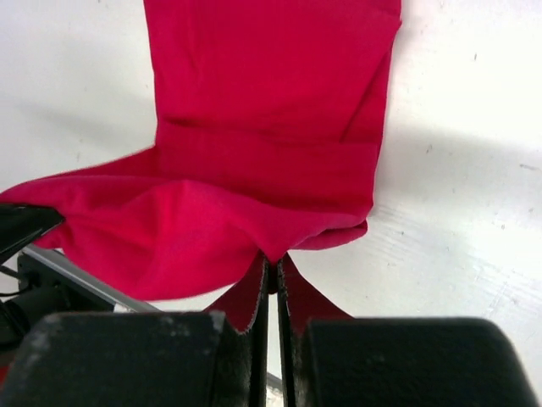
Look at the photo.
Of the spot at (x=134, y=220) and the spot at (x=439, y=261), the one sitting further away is the spot at (x=439, y=261).
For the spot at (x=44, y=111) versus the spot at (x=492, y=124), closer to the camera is the spot at (x=492, y=124).
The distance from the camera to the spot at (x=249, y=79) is 11 in.
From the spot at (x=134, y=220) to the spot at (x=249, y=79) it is 6 in.
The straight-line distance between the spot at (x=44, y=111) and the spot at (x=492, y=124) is 19 in.
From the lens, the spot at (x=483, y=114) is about 9 in away.
